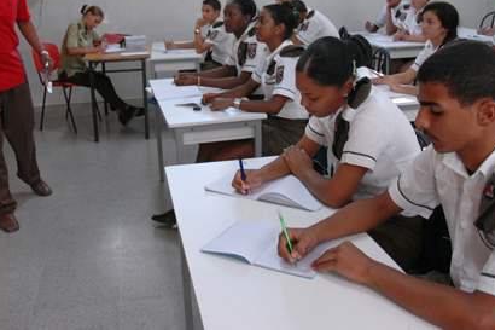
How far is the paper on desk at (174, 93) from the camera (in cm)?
317.0
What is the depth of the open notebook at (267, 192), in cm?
159.3
